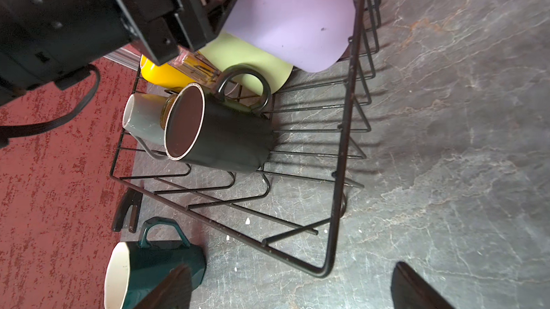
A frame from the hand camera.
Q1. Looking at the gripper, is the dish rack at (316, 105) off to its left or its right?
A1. Right, judging by the image.

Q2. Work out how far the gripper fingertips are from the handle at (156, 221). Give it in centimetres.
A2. The gap is 28.6 centimetres.

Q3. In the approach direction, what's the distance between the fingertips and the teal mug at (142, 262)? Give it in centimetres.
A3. Looks like 13.6 centimetres.

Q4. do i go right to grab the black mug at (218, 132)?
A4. no

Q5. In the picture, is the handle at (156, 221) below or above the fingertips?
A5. The handle at (156, 221) appears above the fingertips in the picture.

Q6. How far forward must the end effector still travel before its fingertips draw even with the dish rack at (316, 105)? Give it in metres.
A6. I'd say 0.221 metres.

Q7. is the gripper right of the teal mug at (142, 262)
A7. yes

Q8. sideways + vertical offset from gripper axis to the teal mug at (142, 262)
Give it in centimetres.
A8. Shift 18.6 centimetres to the left and 16.6 centimetres down.

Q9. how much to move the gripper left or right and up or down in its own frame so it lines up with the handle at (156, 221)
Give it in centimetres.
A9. To center the handle at (156, 221) on the tool axis, the gripper moves 18.1 centimetres to the left and 13.7 centimetres down.

